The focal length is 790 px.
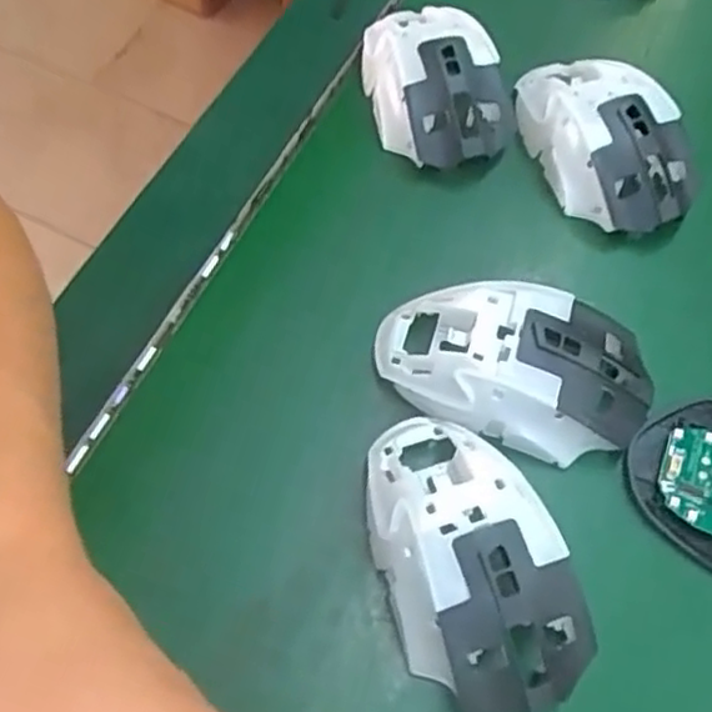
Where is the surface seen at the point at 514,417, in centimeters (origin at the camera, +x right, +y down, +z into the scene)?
(6.4, 2.5, 32.2)

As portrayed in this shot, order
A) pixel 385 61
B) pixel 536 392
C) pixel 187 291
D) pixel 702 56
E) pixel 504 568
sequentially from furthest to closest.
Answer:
pixel 702 56, pixel 385 61, pixel 187 291, pixel 536 392, pixel 504 568

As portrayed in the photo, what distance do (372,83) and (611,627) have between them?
292 millimetres

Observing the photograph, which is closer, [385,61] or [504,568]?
[504,568]

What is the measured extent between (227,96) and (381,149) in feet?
0.344

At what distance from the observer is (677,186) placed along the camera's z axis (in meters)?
0.388

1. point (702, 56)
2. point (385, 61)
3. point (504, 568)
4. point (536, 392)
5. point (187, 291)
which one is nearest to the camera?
point (504, 568)

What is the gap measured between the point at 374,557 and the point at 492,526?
54mm

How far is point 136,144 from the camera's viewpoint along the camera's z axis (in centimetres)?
151.7

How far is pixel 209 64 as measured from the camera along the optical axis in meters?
1.646

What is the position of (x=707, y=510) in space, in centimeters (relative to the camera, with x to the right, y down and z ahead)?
(14.2, 6.2, 32.3)

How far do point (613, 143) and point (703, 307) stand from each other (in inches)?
3.54

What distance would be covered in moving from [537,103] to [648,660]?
266mm

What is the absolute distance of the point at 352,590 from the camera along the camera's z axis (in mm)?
308

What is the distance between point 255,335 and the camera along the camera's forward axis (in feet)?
1.248

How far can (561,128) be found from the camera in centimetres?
39.4

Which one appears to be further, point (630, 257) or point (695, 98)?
point (695, 98)

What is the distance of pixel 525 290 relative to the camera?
0.336m

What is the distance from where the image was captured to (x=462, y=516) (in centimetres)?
29.0

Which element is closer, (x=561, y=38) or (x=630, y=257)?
(x=630, y=257)

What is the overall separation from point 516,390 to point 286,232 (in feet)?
0.515

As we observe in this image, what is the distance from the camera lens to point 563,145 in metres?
0.396

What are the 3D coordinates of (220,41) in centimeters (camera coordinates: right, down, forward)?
(-28.1, -65.0, 162.3)
